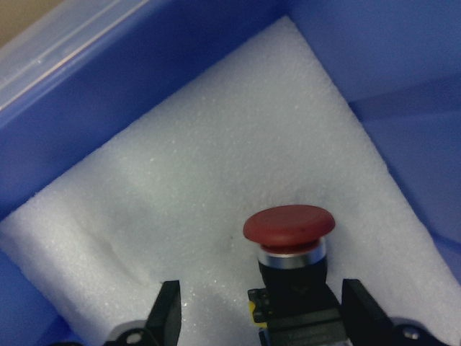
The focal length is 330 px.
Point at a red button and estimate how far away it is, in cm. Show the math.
Position in the image: (285, 226)
Edges: (243, 229), (334, 222)
Span in the image = √((334 - 243)² + (229 - 222)²) = 91 px
True span ≈ 3.7 cm
Depth = focal length · true span / span in the image = 330 · 3.7 / 91 = 13.4 cm
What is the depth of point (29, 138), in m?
0.124
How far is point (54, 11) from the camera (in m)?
0.124
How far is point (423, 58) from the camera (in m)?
0.099
